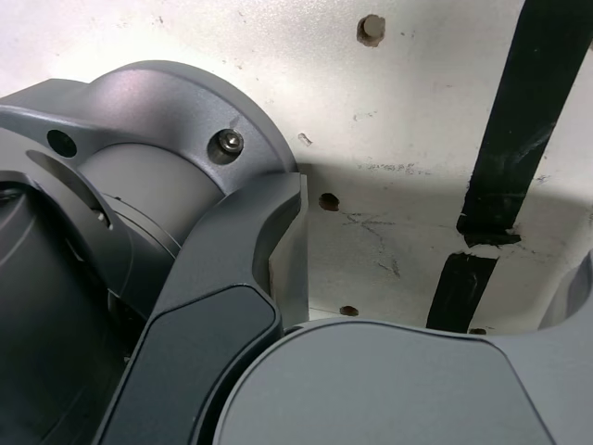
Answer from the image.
(1) So how far away from us is the point at x=298, y=128 in this picture in cm?
Solution: About 13.0 centimeters
(2) Taking depth into account, what's the distance between the point at x=554, y=28 and the point at x=197, y=40 in cm?
Solution: About 10.4 centimeters
(3) From the camera, how far is the point at x=554, y=28 in cm?
Solution: About 9.4 centimeters
